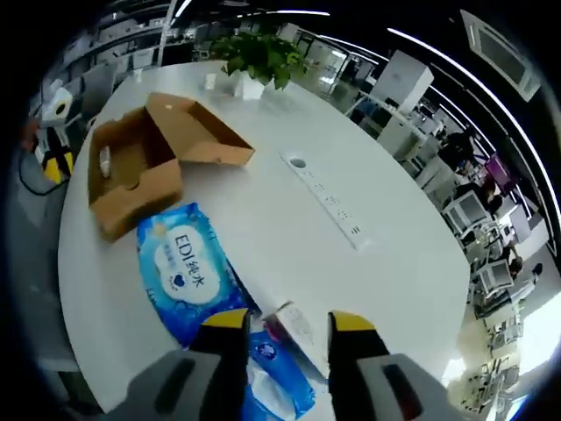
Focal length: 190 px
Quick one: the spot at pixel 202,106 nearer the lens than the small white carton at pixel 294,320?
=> No
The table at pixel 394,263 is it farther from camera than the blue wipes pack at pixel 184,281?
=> Yes
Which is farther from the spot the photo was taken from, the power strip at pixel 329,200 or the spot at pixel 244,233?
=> The power strip at pixel 329,200
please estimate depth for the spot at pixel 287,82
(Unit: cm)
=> 50.2 centimeters
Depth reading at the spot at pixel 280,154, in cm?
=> 43.8 centimeters
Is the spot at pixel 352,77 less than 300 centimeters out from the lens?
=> No
